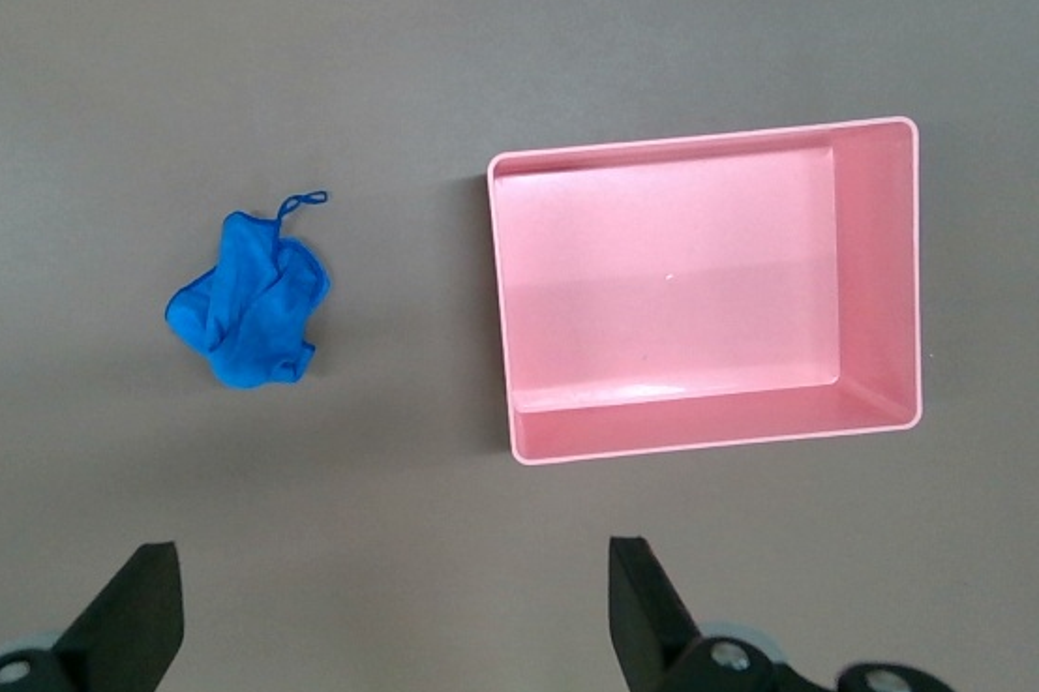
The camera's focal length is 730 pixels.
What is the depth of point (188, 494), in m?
0.677
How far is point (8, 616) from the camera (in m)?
0.694
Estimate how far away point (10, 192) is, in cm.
64.0
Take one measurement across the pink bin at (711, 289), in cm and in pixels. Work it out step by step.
True size: about 32.8 cm
Edge pixels: (501, 310), (918, 272)
Apparent size = sqrt((918 - 501)^2 + (310 - 272)^2) = 419 px
